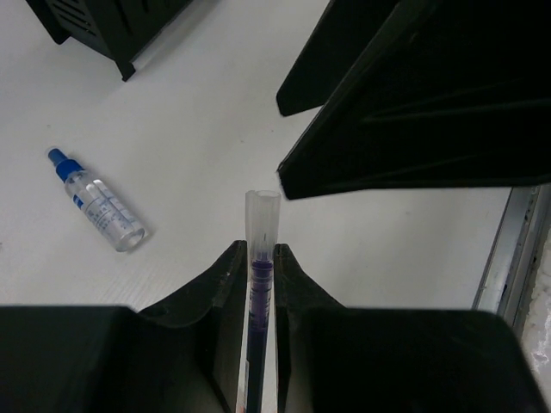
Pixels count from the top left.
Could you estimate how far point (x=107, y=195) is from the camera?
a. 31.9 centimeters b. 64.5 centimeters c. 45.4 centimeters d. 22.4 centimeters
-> a
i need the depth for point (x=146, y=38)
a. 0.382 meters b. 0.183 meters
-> a
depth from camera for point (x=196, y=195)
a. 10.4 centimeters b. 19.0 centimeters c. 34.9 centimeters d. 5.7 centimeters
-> c
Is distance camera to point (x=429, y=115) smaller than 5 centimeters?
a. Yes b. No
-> b
